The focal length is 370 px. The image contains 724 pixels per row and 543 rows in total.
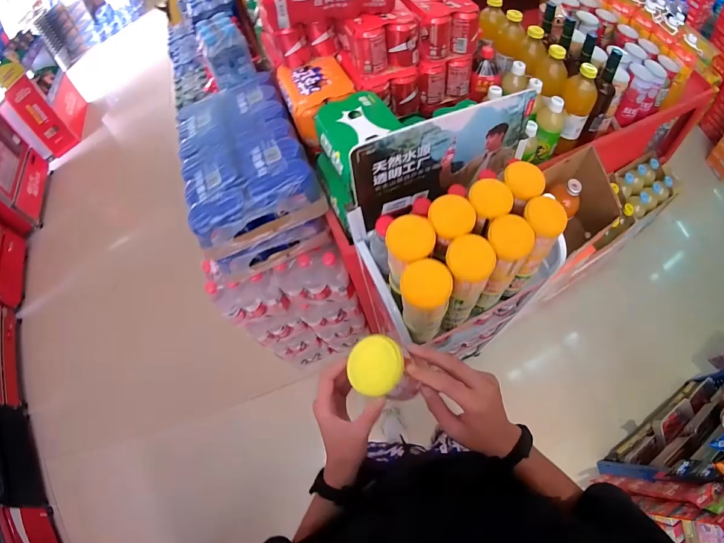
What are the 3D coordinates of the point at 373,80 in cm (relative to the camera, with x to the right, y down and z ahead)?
(2.1, -37.6, 65.9)

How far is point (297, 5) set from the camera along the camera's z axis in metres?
0.530

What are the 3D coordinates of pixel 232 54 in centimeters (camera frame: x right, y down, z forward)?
(-35.0, -56.3, 80.5)

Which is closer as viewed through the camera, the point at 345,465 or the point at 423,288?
the point at 345,465

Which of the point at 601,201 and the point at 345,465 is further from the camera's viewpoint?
the point at 601,201

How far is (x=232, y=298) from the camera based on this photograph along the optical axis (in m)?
0.892

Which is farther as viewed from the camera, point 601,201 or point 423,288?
point 601,201

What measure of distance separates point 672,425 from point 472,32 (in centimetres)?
184.0

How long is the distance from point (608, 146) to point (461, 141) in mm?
808

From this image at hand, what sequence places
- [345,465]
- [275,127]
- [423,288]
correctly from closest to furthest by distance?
[345,465] → [423,288] → [275,127]

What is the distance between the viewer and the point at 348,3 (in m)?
0.544

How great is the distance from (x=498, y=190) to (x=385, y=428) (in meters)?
1.200

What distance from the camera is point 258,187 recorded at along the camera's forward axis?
25.48 inches

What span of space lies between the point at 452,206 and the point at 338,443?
0.343 metres

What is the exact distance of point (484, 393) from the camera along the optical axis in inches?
14.36

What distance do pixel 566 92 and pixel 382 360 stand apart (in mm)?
716

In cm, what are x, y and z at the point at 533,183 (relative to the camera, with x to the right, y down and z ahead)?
(25.6, -12.9, 49.7)

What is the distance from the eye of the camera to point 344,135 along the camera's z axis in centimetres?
61.3

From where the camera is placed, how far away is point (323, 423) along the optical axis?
39.8 centimetres

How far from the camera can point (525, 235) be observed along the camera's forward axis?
18.49 inches

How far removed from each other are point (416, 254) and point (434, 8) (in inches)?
19.54

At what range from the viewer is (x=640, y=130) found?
0.966m

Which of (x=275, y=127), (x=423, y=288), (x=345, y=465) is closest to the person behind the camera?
(x=345, y=465)
